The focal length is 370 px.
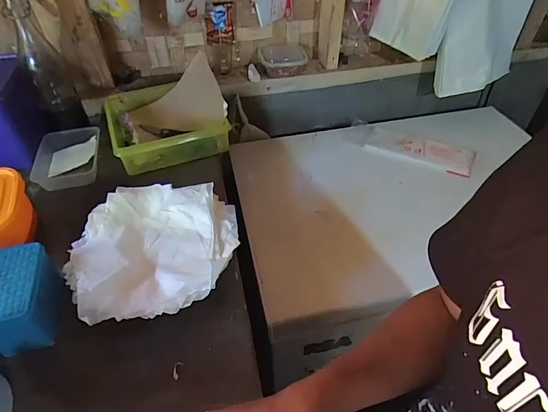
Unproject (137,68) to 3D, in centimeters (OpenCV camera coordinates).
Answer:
(-35.5, -35.6, 94.9)

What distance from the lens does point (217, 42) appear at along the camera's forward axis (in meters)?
0.96

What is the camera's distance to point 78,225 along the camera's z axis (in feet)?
2.05

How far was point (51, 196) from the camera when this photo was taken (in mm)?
713

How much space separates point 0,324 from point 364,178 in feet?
2.37

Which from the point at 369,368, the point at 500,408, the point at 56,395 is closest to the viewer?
the point at 500,408

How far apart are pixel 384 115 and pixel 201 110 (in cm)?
54.1

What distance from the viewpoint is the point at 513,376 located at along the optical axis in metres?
0.22

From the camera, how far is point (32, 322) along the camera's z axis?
452mm

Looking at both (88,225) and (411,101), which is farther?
(411,101)

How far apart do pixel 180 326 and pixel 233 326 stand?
0.07 metres

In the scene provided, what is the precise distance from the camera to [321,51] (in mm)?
1009

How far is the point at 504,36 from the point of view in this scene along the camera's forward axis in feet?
3.26

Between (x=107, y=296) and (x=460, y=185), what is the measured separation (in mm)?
763

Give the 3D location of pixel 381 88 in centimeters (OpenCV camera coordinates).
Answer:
(30.4, -33.1, 103.6)

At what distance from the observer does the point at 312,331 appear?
67.0 centimetres

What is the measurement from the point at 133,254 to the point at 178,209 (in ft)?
0.32

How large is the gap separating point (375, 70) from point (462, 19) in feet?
0.75

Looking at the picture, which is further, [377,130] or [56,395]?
[377,130]

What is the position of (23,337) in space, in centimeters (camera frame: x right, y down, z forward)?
(-31.9, 16.8, 46.8)

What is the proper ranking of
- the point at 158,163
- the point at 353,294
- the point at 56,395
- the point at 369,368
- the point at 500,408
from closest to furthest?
the point at 500,408
the point at 369,368
the point at 56,395
the point at 353,294
the point at 158,163

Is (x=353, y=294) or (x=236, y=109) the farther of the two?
(x=236, y=109)

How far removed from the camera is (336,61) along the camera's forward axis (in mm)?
996
